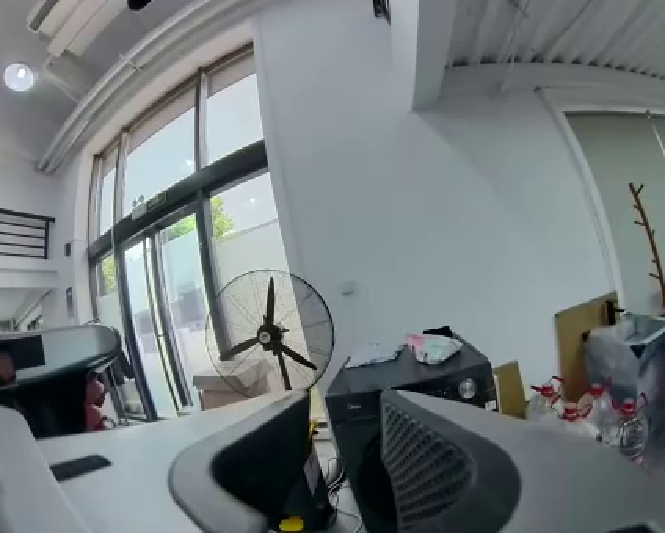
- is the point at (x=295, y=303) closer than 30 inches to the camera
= No.
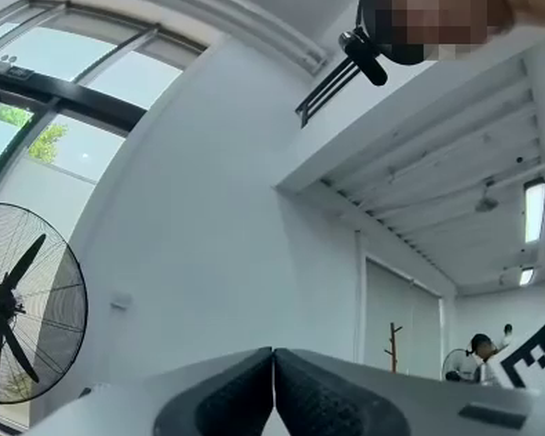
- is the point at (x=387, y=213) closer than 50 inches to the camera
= No.
